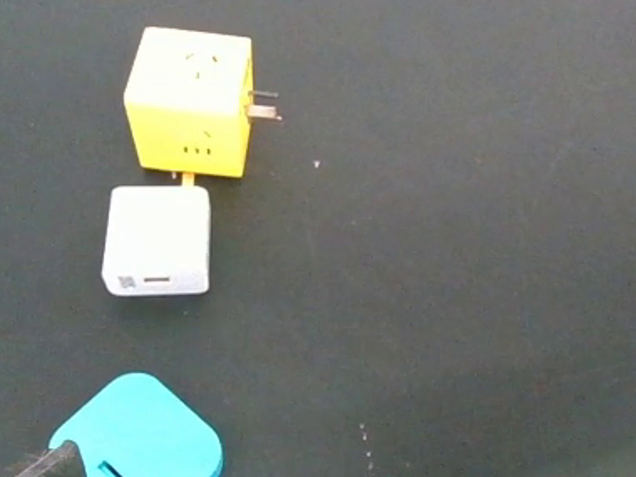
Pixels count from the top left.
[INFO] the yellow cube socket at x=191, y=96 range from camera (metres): 0.346
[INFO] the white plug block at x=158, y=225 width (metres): 0.050
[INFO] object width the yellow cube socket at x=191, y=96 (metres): 0.082
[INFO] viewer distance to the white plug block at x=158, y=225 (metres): 0.336
